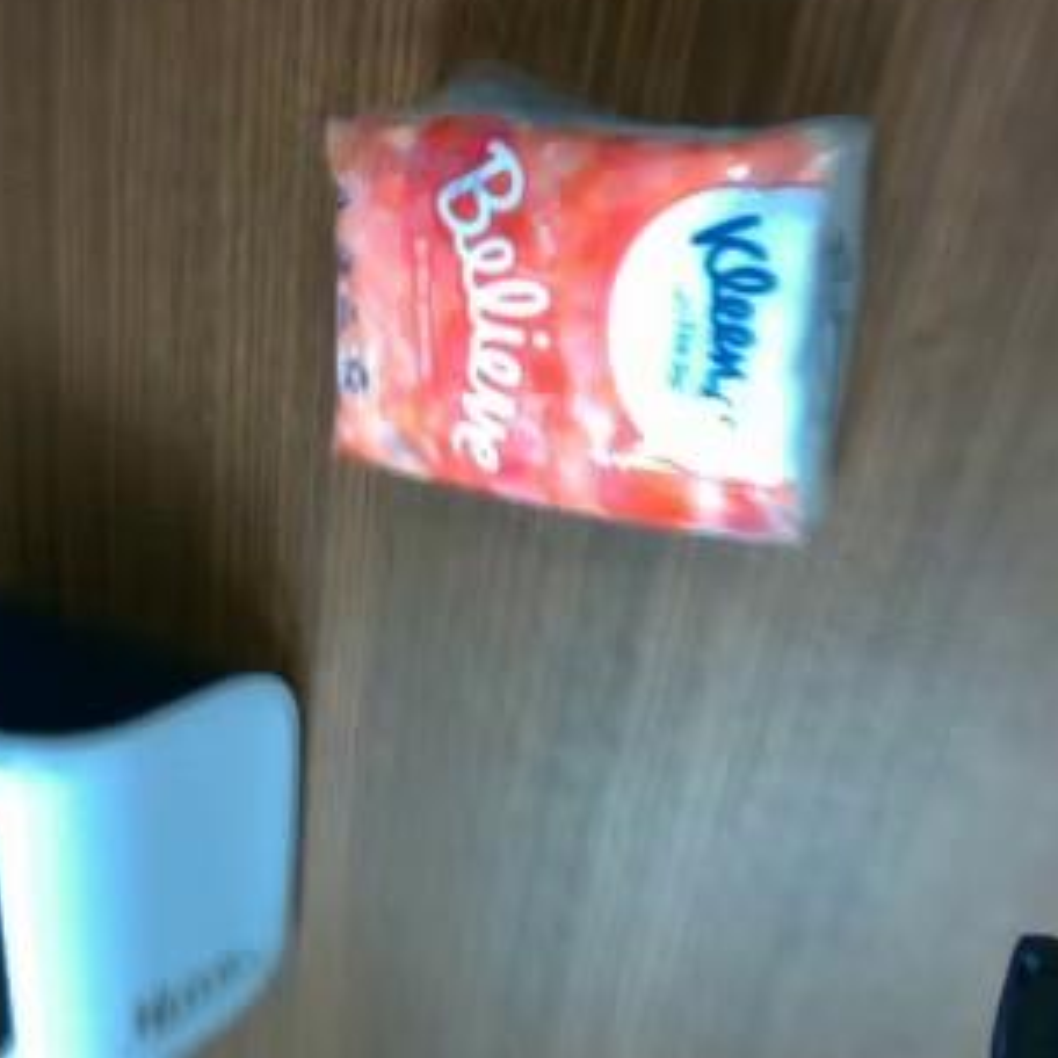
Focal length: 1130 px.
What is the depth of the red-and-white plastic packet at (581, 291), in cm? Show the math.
Actual size ≈ 5.2 cm
Opposite edges: (555, 507), (603, 117)
Size in pixels = √((603 − 555)² + (507 − 117)²) = 393 px
Distance from the camera = focal length × actual size ÷ size in pixels = 1130 × 5.2 ÷ 393 = 15.0 cm
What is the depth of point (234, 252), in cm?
21.6
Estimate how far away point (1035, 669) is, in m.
0.17
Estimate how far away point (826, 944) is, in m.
0.21
